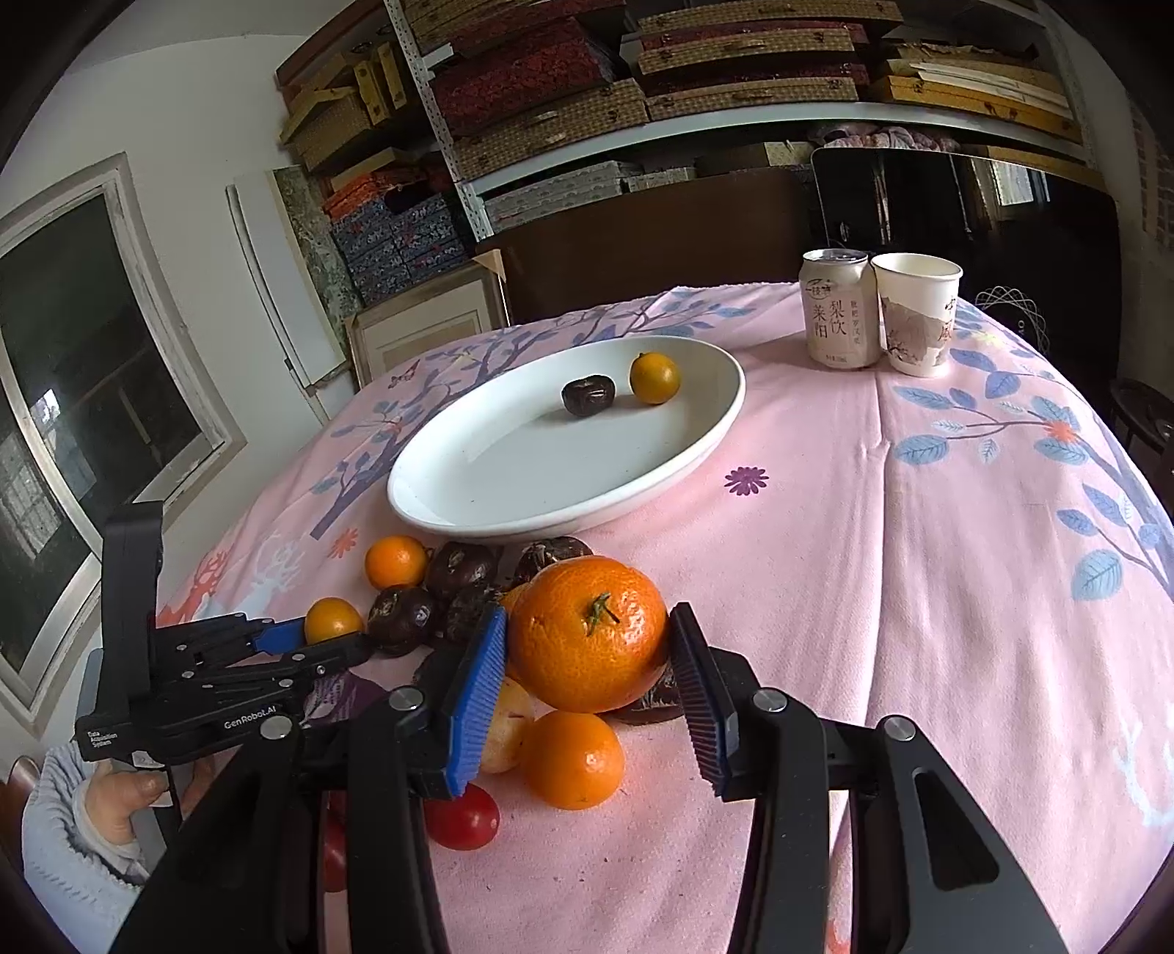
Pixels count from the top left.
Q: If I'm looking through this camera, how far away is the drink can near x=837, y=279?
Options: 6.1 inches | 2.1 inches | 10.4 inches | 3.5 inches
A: 10.4 inches
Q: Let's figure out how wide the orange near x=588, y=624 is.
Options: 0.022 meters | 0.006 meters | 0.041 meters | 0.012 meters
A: 0.041 meters
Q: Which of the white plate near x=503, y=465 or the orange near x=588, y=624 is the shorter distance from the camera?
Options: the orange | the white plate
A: the orange
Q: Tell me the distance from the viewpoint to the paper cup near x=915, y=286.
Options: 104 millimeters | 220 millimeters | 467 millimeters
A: 220 millimeters
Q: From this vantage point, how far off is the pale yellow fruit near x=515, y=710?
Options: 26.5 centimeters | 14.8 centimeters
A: 14.8 centimeters
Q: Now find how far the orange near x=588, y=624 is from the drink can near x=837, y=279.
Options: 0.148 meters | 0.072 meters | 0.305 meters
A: 0.305 meters
